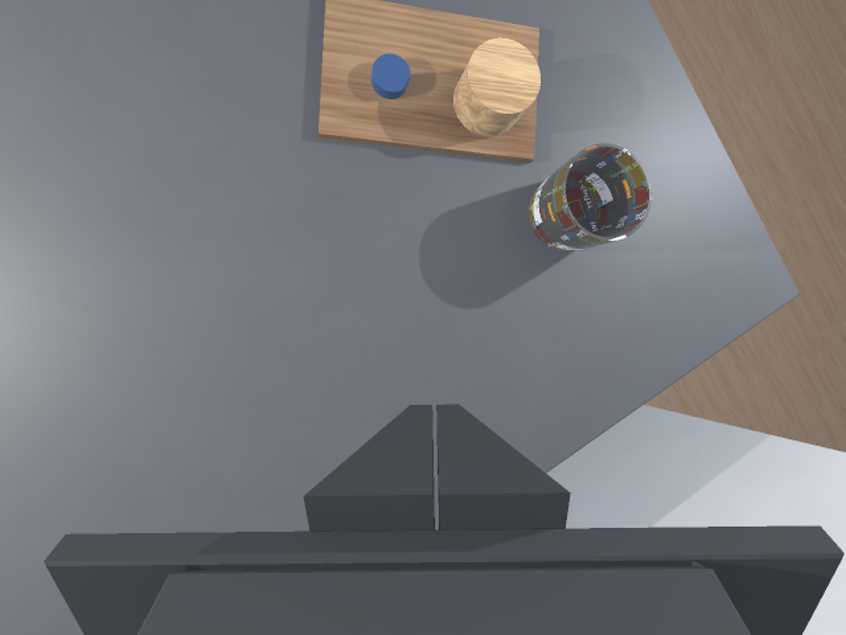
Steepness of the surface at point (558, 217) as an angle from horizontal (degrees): 89
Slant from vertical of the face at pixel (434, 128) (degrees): 90
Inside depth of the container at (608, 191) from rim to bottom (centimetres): 6.1
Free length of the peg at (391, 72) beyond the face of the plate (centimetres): 1.2
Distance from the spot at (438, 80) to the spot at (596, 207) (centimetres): 16.4
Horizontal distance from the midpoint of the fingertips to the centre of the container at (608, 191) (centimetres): 20.2
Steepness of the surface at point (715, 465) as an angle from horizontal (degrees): 90
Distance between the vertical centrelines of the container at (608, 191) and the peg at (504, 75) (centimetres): 10.8
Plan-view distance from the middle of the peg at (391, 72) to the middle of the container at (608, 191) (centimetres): 17.3
